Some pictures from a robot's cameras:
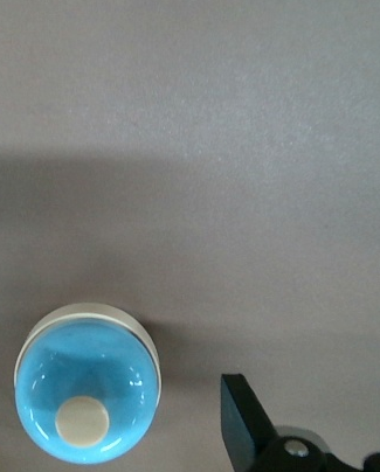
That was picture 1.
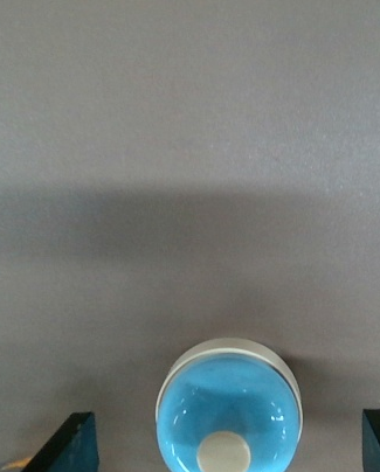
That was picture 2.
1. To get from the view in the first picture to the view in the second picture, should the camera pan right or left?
left
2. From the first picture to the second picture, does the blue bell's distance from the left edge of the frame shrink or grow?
grow
